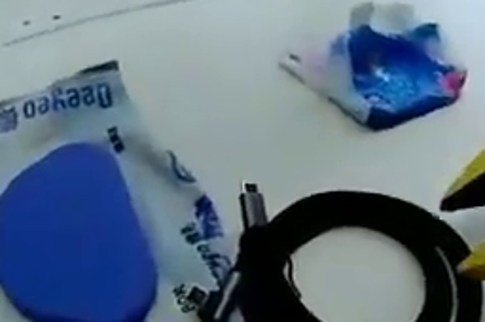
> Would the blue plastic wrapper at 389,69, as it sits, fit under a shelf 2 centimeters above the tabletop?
no
